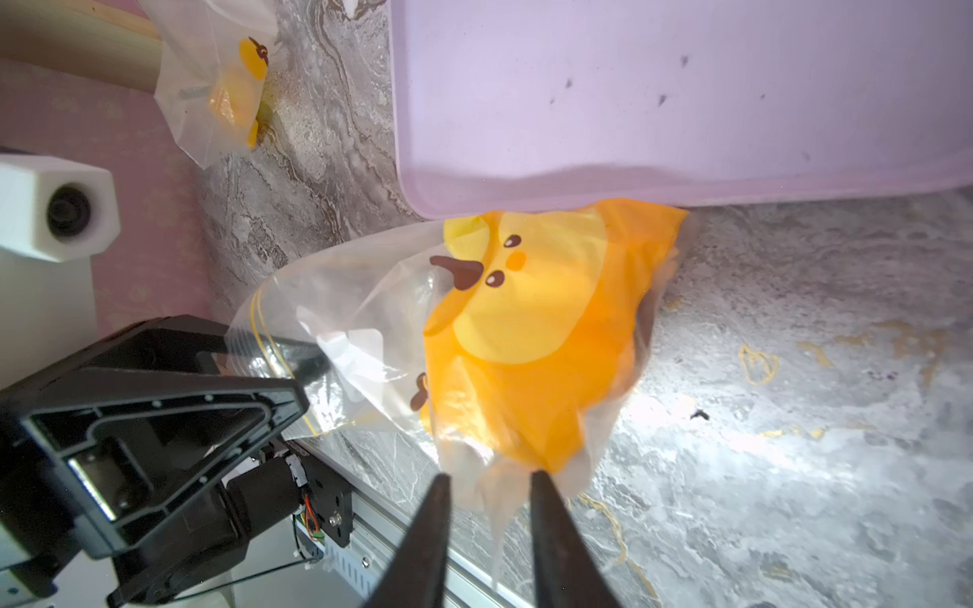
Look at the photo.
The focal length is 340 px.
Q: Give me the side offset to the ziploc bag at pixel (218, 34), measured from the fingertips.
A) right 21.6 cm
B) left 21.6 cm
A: B) left 21.6 cm
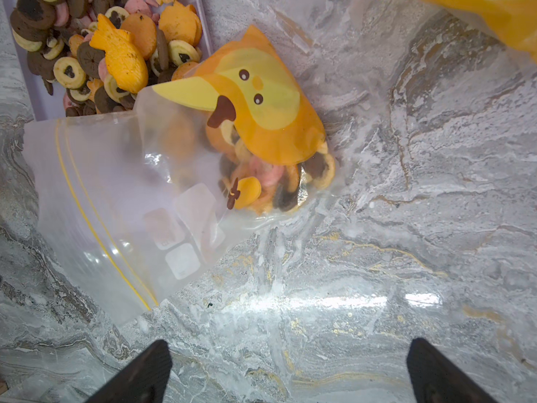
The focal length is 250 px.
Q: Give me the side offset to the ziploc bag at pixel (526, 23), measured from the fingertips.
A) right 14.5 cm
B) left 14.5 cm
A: A) right 14.5 cm
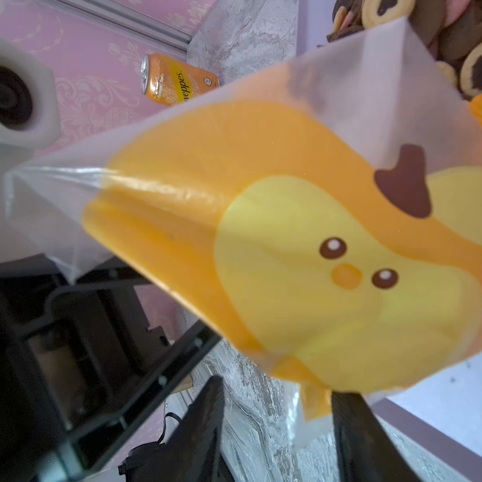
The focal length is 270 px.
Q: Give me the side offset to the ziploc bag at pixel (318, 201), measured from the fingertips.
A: Right 1.0 cm.
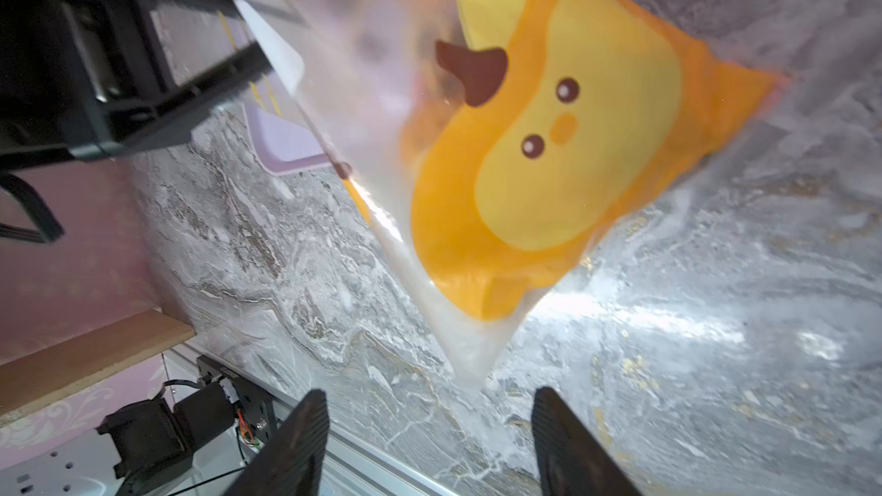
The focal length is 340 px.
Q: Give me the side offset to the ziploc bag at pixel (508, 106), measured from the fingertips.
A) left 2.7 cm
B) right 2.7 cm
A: B) right 2.7 cm
